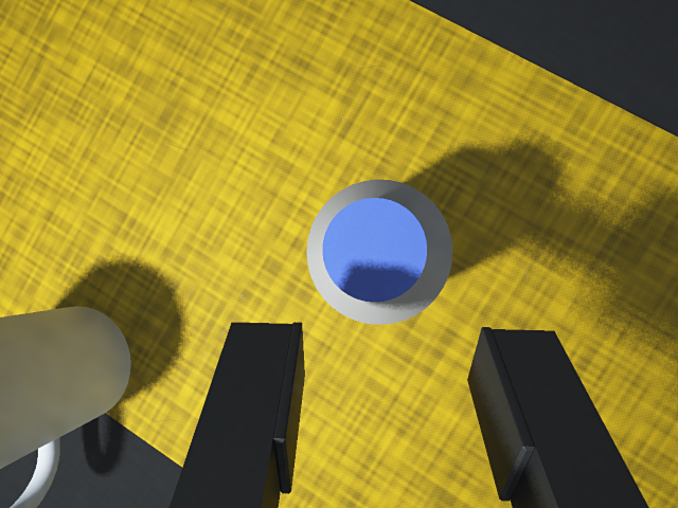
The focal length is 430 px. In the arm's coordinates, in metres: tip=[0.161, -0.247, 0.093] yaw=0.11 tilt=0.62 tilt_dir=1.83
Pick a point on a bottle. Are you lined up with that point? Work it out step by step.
Bottle: at (379, 252)
Going straight down, the gripper lands at: (390, 318)
Error right in the image ≈ -0.002 m
Error up in the image ≈ 0.023 m
Image right, in the arm's axes = (cos(yaw), sin(yaw)) = (cos(0.11), sin(0.11)) = (0.994, 0.110)
Image up, in the arm's axes = (-sin(yaw), cos(yaw)) = (-0.110, 0.994)
Move = error right × image right + error up × image up = -0.002 × (0.994, 0.110) + 0.023 × (-0.110, 0.994) = (-0.005, 0.023) m
Target = tip + move = (0.161, -0.247) + (-0.005, 0.023) = (0.156, -0.224) m
Distance to move = √((-0.005)² + 0.023²) = 0.024 m
Lined up (within 0.02 m)? 0.024 ≥ 0.02, so no
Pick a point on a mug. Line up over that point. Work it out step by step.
Mug: at (55, 384)
Going straight down, the gripper lands at: (390, 318)
Error right in the image ≈ -0.148 m
Error up in the image ≈ -0.038 m
Image right, in the arm's axes = (cos(yaw), sin(yaw)) = (cos(0.11), sin(0.11)) = (0.994, 0.110)
Image up, in the arm's axes = (-sin(yaw), cos(yaw)) = (-0.110, 0.994)
Move = error right × image right + error up × image up = -0.148 × (0.994, 0.110) + (-0.038) × (-0.110, 0.994) = (-0.143, -0.054) m
Target = tip + move = (0.161, -0.247) + (-0.143, -0.054) = (0.018, -0.301) m
Distance to move = √((-0.143)² + (-0.054)²) = 0.153 m
Lined up to begin with (within 0.02 m)? 0.153 ≥ 0.02, so no
